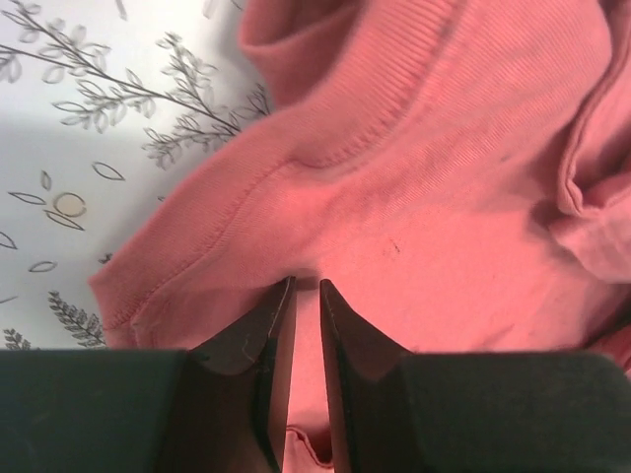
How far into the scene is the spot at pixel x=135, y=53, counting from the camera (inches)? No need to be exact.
about 4 inches
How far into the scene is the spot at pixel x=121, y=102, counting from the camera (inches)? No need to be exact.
about 4 inches
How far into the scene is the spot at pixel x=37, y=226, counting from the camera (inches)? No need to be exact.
about 4 inches
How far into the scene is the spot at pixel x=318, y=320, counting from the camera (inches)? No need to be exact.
about 7 inches
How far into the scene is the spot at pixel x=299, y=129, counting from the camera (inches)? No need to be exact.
about 4 inches
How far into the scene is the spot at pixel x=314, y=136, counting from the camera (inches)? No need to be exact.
about 4 inches
